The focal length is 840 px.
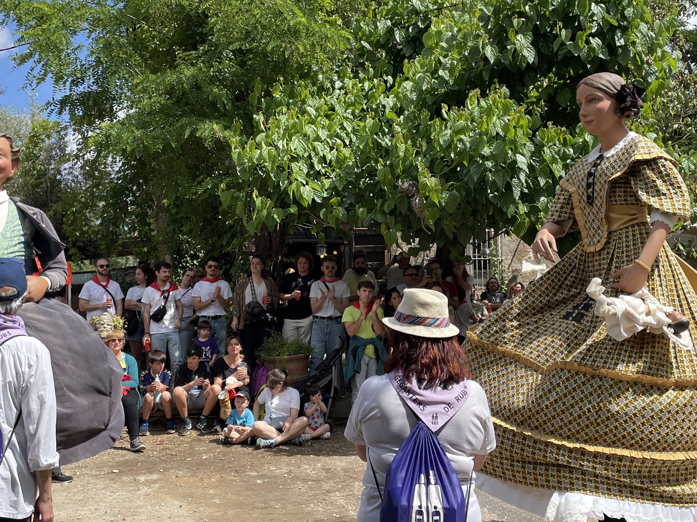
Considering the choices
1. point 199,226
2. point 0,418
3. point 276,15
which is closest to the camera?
point 0,418

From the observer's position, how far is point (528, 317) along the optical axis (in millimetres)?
4441

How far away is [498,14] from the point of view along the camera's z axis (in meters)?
7.95

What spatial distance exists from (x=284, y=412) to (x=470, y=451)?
6288 mm

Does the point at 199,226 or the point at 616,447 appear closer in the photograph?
the point at 616,447

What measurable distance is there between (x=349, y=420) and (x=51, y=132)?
1222 centimetres

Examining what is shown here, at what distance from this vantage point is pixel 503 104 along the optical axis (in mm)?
7324

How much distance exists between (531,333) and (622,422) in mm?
677

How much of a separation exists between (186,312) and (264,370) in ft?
4.22

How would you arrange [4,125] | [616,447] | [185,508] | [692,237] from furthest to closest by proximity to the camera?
[4,125], [692,237], [185,508], [616,447]

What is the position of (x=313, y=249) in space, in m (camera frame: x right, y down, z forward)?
(-0.71, -0.24, 17.42)

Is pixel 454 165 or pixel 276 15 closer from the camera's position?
pixel 454 165

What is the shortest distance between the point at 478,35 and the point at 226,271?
6.02 meters

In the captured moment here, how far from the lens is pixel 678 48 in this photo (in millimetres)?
19101

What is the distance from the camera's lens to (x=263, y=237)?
40.1 ft

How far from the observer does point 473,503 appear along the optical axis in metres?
2.78

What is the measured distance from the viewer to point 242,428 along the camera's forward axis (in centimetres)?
872

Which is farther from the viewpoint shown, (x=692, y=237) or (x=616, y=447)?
(x=692, y=237)

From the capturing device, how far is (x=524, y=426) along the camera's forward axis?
159 inches

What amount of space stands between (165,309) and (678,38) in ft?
48.6

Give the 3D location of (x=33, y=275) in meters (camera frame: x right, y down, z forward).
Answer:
(-1.58, 0.07, 4.28)

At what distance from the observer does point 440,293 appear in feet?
9.28

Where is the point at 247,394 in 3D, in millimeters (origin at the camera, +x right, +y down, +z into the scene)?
(-1121, 1477, 9426)
